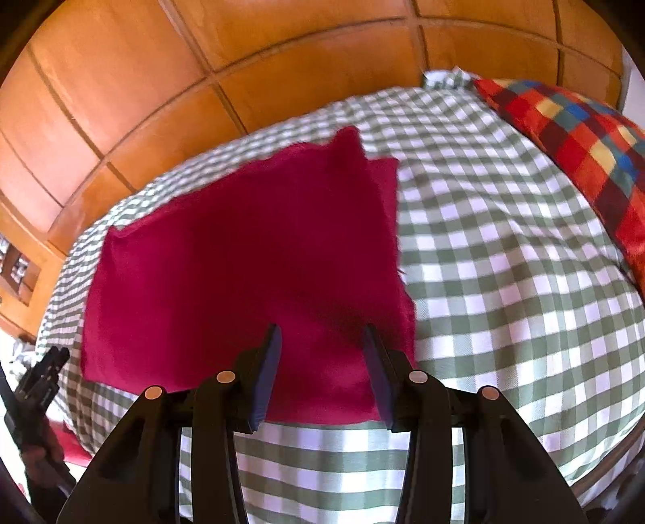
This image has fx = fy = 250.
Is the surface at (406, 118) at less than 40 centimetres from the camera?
Yes.
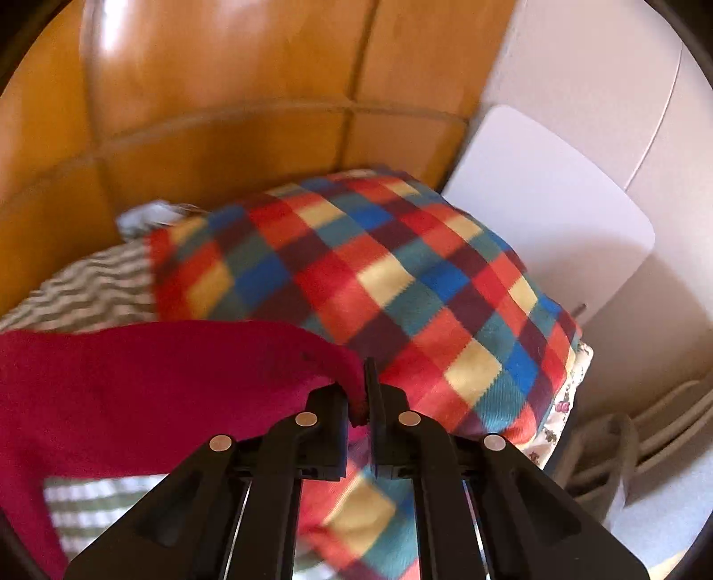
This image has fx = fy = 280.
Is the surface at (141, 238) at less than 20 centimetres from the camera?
No.
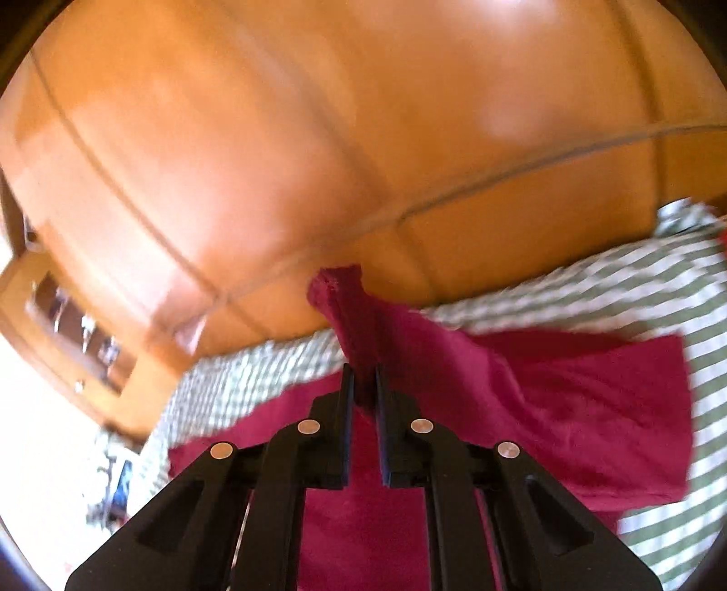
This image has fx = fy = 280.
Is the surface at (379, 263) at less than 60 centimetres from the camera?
Yes.
